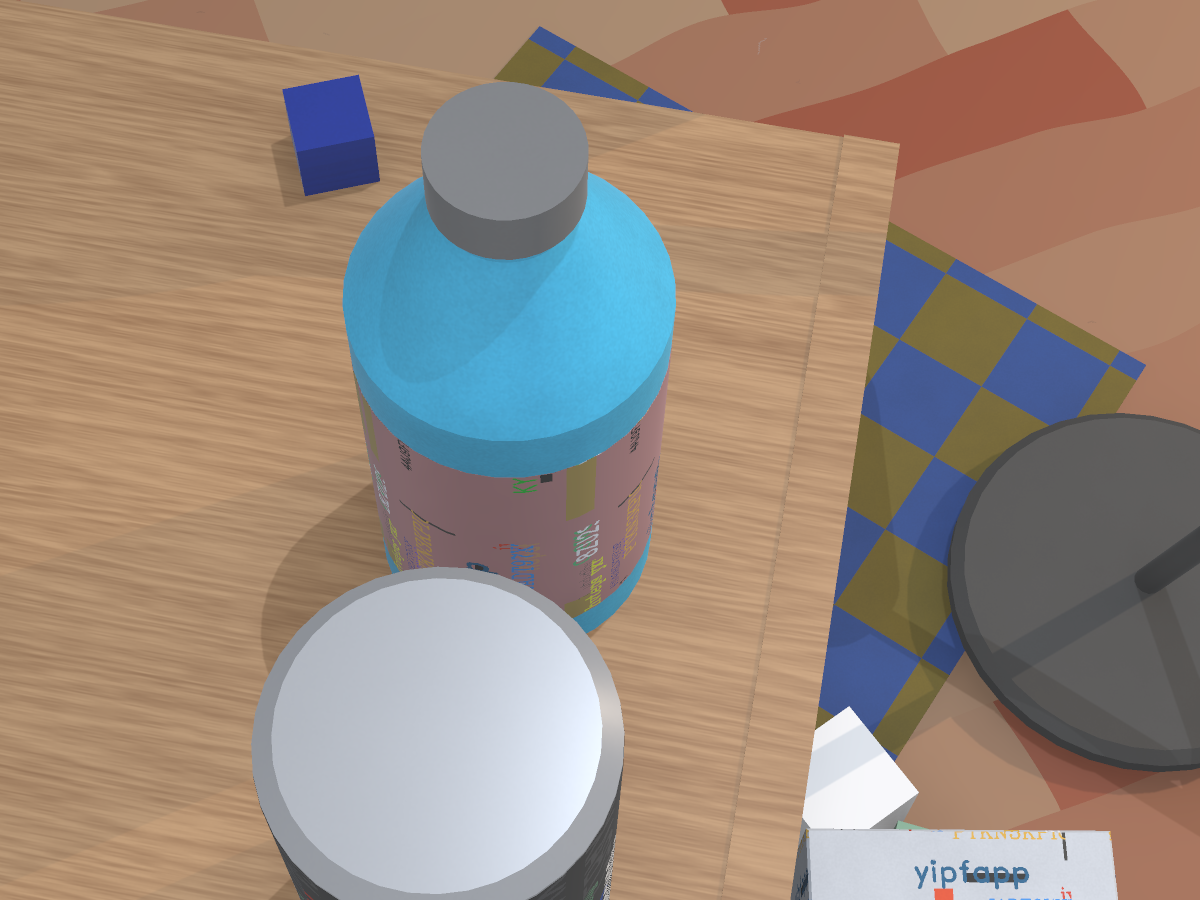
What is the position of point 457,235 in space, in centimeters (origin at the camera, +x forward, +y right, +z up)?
(36.7, -2.6, 3.9)

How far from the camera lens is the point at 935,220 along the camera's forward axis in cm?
95.3

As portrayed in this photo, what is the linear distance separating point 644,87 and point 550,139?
630mm

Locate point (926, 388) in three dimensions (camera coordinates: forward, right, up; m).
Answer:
(0.912, 0.146, 0.028)

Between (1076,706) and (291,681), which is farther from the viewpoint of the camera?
(1076,706)

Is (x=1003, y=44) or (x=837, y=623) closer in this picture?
(x=837, y=623)

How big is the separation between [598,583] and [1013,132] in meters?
0.572

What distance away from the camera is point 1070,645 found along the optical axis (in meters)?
0.839

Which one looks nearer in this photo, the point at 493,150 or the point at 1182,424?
the point at 493,150

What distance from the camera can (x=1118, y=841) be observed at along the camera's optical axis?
2.695ft

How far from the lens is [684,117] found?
1.859 feet

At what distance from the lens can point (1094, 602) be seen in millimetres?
848

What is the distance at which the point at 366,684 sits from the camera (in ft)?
1.184

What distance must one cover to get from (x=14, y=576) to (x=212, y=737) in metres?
0.066

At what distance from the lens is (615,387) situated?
39.6 centimetres

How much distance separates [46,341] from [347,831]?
0.227m

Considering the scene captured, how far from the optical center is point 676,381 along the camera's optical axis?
0.529 meters
